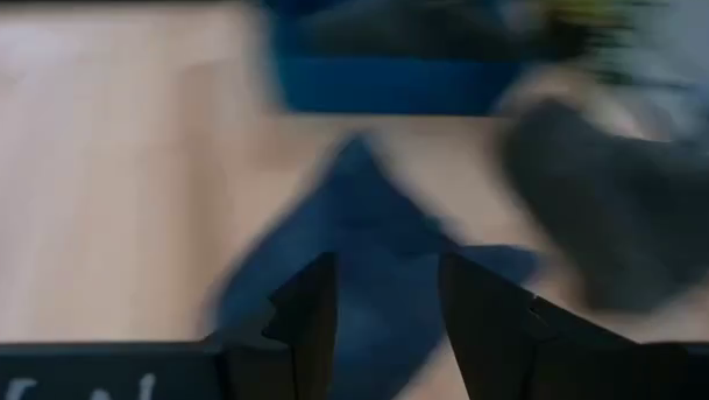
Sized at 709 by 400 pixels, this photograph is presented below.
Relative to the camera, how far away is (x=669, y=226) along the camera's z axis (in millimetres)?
325

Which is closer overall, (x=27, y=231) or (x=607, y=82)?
(x=27, y=231)

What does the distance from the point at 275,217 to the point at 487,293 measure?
240mm

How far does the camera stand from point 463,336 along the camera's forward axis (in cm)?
8.5

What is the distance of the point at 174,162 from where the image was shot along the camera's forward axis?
31.7 centimetres

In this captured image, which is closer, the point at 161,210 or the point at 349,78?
the point at 161,210

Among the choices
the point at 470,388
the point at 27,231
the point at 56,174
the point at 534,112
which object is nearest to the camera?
the point at 470,388

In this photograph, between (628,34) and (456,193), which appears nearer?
(456,193)

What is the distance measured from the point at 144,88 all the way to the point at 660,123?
0.56m

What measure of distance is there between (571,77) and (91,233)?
0.52 metres

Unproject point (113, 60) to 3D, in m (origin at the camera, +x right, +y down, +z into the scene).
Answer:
(-0.246, -0.142, 0.383)

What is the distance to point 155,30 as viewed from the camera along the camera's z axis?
16.47 inches

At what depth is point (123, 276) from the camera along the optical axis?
0.26 meters

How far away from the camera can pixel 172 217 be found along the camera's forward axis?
28.8 centimetres

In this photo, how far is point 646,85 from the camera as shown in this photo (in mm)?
455

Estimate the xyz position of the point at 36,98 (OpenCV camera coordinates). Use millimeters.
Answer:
(-289, -92, 341)

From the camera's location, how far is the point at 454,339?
9.1cm

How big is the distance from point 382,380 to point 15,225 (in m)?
0.28

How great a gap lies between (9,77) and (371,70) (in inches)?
13.36

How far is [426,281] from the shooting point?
9.72 inches

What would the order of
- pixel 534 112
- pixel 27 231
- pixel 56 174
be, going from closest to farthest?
pixel 27 231 < pixel 56 174 < pixel 534 112

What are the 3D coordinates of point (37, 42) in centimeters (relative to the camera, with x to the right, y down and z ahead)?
(-32.4, -16.1, 38.5)

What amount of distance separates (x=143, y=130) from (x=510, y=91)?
34.3 cm
